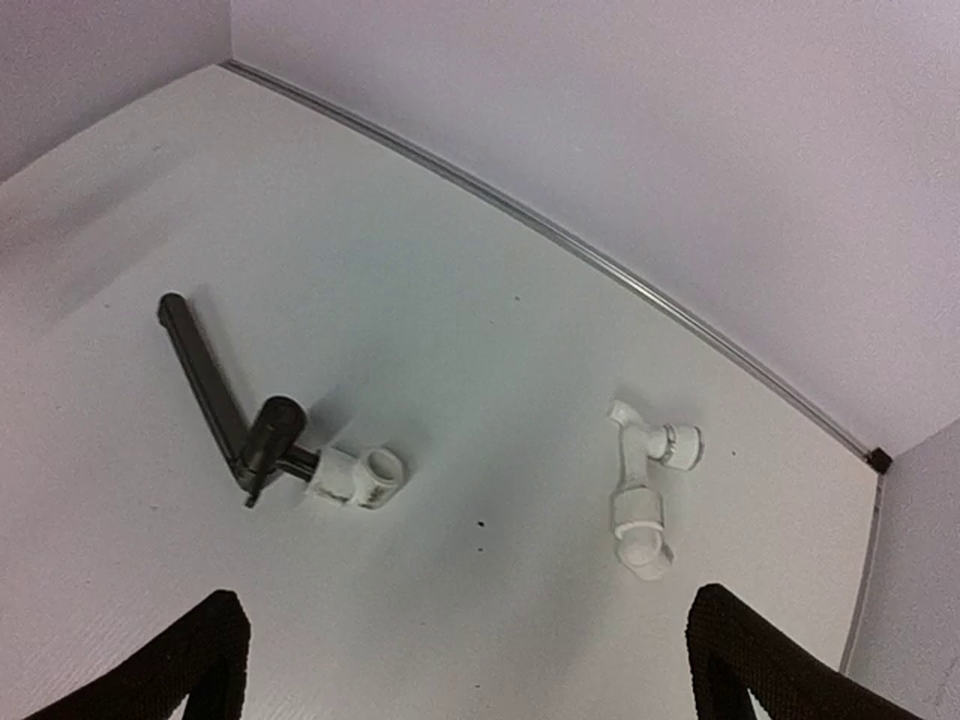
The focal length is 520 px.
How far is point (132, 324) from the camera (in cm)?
40.3
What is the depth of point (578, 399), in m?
0.446
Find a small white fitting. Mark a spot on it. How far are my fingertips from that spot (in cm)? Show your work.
Where the fingertips would meet: at (480, 619), depth ≈ 9.4 cm
Small white fitting: at (365, 480), depth ≈ 33.4 cm
Forward = object depth − fingertip depth = 33.4 − 9.4 = 24.0 cm
Right of the fingertips ≈ -7.2 cm
Down from the fingertips ≈ 2.8 cm
Distance = √(forward² + right² + down²) = √(24.0² + (-7.2)² + 2.8²) = 25.2 cm
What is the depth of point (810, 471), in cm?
45.0
